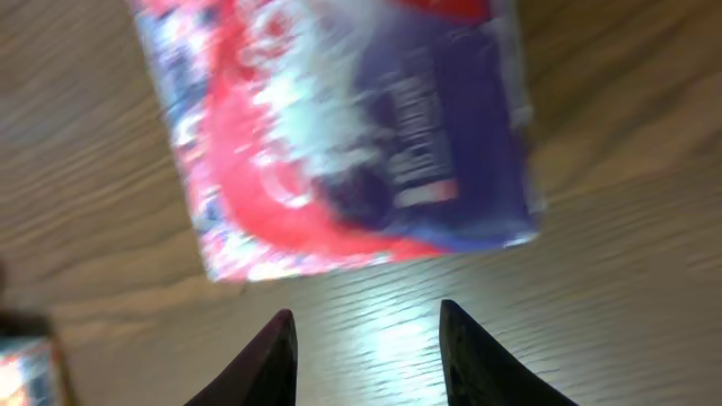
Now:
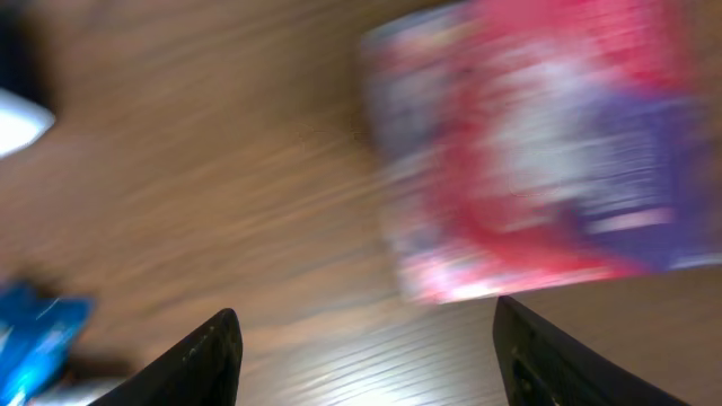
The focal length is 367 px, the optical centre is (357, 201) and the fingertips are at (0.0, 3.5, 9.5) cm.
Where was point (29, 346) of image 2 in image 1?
out of view
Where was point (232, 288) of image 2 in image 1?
[112, 253]
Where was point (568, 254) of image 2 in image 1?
[348, 237]
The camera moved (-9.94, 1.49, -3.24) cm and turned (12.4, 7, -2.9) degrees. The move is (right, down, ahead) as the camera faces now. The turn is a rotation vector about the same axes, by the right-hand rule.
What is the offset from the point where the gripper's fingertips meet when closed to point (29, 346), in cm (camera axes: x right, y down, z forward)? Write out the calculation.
Same point in image 1: out of view, so can't triangulate
Depth by eye ≈ 21.1 cm
Right of the camera ≈ -19.1 cm
Down from the camera ≈ 8.4 cm
From the fingertips = (right, down, depth) - fingertips = (-19.1, 8.4, 21.1) - (0.0, 3.5, 9.5) = (-19.1, 4.9, 11.6) cm
Is that point where the fingertips would close? no
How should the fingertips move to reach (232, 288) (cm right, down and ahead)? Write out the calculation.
Same point in image 1: (112, 253)
Lens distortion: small
Corrected for the turn = (112, 253) rotated by (-12.4, -7, 2.9) degrees = (19, 332)
Parallax in x = 19 - 232 = -213 px
Pixels from centre = 19 - 357 = -338 px
Depth = (focal length * move right - pixels from centre * move ahead) / parallax = (367 * (-9.94) - (-338) * (-3.24)) / (-213) = (-3647.98 - 1095.12) / (-213) = -4743.1 / (-213) = 22.3 cm
Right of the camera = (x - centre x) * depth / focal length = (232 - 357) * 22.3 / 367 = -7.6 cm
Down from the camera = (y - centre y) * depth / focal length = (288 - 201) * 22.3 / 367 = 5.3 cm
From the fingertips = (right, down, depth) - fingertips = (-7.6, 5.3, 22.3) - (0.0, 3.5, 9.5) = (-7.6, 1.8, 12.8) cm
Is that point where the fingertips would close? no
